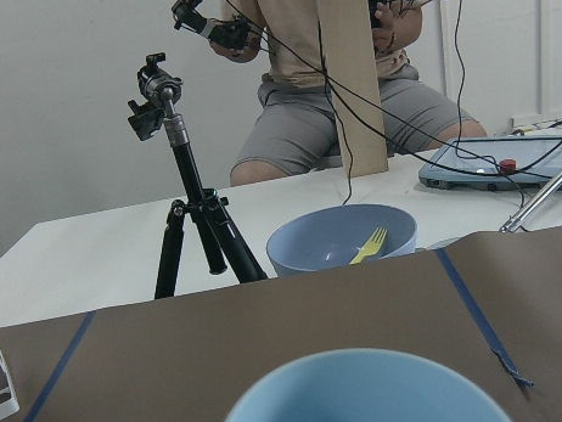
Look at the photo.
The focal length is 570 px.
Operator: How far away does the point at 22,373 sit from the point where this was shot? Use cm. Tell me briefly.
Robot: The depth of the point at 22,373 is 56.0 centimeters.
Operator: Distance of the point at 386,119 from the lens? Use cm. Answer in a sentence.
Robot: Along the camera's viewing axis, the point at 386,119 is 144.4 centimeters out.
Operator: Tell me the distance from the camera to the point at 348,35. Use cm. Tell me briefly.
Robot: The point at 348,35 sits 110.8 centimeters from the camera.
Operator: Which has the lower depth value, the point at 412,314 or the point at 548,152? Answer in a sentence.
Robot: The point at 412,314 and the point at 548,152 differ in depth, and the closer of them is the point at 412,314.
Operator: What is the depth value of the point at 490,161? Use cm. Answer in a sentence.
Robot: Looking through the camera, the point at 490,161 is about 102.6 centimeters away.
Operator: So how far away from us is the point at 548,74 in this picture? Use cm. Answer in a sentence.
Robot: Measured from the camera, the point at 548,74 is 240.4 centimeters away.
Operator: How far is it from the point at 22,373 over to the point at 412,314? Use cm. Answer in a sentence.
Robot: The segment joining the point at 22,373 and the point at 412,314 has a length of 38.1 centimeters.
